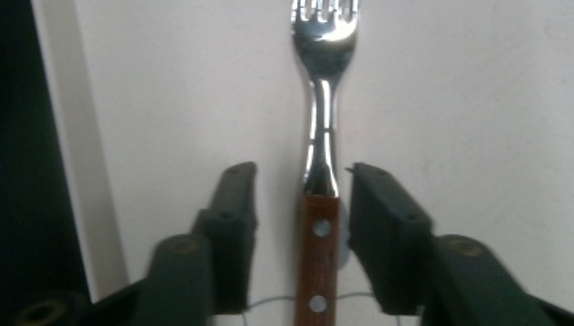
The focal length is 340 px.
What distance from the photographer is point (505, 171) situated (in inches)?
5.29

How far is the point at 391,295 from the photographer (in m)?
0.073

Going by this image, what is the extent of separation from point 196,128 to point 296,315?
0.071 m

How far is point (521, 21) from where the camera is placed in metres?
0.133

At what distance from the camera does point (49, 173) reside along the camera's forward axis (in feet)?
0.394

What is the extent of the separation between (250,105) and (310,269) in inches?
2.43

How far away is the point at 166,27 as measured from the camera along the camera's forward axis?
0.121 metres

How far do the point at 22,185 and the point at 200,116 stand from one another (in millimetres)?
69

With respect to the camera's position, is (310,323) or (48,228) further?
(48,228)

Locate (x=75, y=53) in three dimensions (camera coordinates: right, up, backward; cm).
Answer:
(-7.4, 3.9, -11.7)

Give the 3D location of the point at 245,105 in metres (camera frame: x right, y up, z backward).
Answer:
(-0.015, 0.021, -0.125)

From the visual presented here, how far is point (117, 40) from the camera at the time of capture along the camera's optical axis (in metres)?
0.119

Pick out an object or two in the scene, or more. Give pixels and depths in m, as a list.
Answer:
- silver fork (323, 95): 0.126 m

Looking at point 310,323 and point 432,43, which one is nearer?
point 310,323

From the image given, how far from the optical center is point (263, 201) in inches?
5.03

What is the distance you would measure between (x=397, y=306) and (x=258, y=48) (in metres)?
0.094

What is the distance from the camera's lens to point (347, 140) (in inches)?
5.07
